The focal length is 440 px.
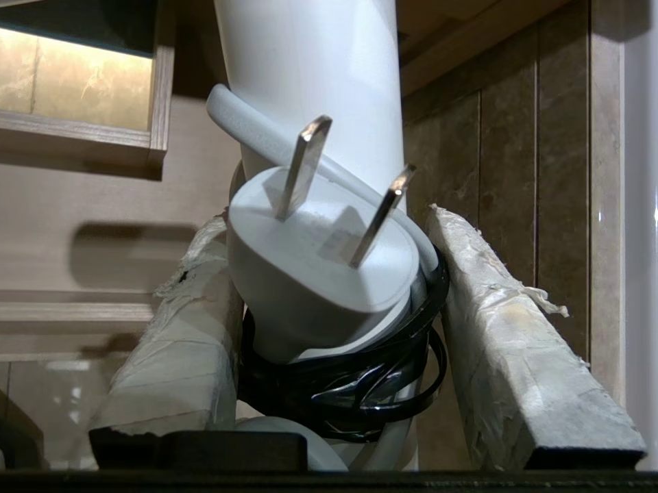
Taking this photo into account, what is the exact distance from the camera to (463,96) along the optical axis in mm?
611

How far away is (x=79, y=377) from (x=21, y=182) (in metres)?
0.380

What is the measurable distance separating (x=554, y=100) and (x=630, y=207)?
13.6 cm

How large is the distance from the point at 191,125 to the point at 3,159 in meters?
0.224

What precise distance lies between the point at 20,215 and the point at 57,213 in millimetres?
39

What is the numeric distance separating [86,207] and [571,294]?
0.556m

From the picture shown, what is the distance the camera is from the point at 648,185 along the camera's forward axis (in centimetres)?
44.5

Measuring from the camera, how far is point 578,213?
1.499ft

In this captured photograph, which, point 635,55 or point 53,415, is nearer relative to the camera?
point 635,55

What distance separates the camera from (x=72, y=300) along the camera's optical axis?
483 millimetres

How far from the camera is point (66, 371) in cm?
71.0

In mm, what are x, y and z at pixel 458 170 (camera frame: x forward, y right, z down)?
(625, 179, -105)

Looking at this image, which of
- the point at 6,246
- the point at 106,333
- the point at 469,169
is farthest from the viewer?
the point at 469,169

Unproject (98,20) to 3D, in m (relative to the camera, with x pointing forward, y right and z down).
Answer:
(0.543, -0.293, -0.287)

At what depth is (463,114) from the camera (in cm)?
61.3

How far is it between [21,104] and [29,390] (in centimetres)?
46.4

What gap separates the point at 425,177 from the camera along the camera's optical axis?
68.1 cm

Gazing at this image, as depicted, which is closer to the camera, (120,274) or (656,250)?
(656,250)

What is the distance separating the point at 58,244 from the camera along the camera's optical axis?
513 millimetres

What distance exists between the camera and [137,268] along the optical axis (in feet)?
1.815

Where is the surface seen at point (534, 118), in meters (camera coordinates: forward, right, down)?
(0.512, 0.231, -0.145)

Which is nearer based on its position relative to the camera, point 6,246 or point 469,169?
point 6,246

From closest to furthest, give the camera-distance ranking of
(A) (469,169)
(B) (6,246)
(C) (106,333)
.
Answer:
1. (C) (106,333)
2. (B) (6,246)
3. (A) (469,169)
